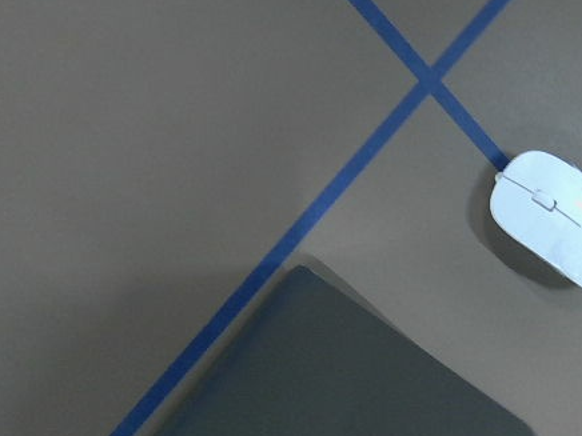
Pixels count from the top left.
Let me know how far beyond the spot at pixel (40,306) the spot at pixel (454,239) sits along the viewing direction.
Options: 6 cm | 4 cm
6 cm
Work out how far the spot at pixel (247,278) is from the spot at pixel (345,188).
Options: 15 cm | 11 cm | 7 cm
7 cm
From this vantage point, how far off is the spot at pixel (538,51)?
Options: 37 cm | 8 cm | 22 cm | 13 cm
37 cm
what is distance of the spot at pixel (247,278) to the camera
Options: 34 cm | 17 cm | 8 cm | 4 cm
34 cm
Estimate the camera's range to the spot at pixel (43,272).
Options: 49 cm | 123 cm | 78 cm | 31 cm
31 cm
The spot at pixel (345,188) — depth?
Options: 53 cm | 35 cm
35 cm
